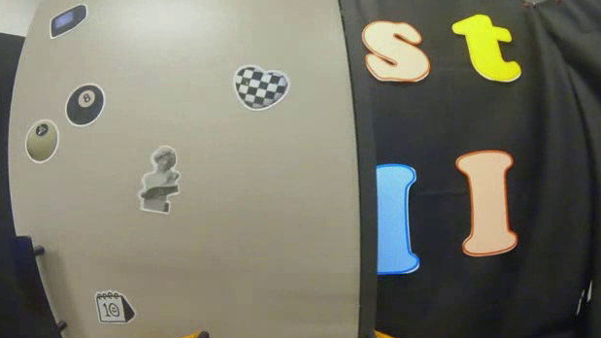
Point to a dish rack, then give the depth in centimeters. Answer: There isn't a dish rack in this view.
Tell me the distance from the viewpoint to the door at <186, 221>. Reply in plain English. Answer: 29.3 centimetres, roughly.
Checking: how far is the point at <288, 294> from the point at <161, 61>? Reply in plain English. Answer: Best guess: 31.2 centimetres.
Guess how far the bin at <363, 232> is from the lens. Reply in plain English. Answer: The camera can't see the bin from here.
